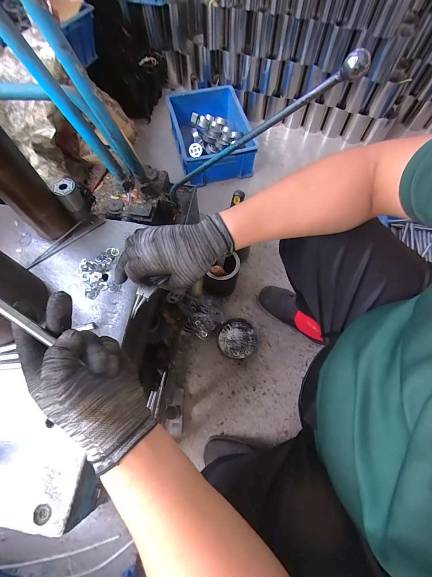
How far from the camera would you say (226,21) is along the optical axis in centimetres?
98.9

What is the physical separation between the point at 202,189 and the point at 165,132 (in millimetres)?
407

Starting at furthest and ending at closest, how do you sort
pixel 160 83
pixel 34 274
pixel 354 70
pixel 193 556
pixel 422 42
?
pixel 160 83, pixel 422 42, pixel 34 274, pixel 354 70, pixel 193 556

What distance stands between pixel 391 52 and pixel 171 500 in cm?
134.4

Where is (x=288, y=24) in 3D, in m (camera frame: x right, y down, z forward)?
(0.272, -0.993, 0.996)

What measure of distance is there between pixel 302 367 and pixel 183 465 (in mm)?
635

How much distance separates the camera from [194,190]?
77.3cm

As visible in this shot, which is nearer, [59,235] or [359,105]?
[59,235]

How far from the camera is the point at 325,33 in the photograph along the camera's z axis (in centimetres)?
93.1

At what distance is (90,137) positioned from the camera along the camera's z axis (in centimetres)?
51.0

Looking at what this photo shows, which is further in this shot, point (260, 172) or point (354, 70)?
point (260, 172)

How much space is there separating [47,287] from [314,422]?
481mm

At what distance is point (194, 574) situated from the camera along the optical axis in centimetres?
21.1

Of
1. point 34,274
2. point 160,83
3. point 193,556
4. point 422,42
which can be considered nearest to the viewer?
point 193,556

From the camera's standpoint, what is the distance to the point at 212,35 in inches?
41.30

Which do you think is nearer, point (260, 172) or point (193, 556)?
point (193, 556)

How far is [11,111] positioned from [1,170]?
34.6cm

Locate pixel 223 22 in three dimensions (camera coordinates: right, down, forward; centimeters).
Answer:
(2.9, -100.3, 99.9)

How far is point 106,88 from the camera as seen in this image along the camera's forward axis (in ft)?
3.625

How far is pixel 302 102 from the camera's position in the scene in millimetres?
354

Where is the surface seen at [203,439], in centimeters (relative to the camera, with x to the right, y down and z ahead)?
(-3.5, 42.0, 73.8)

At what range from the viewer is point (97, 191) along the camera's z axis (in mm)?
657

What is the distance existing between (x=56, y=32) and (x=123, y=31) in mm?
1153
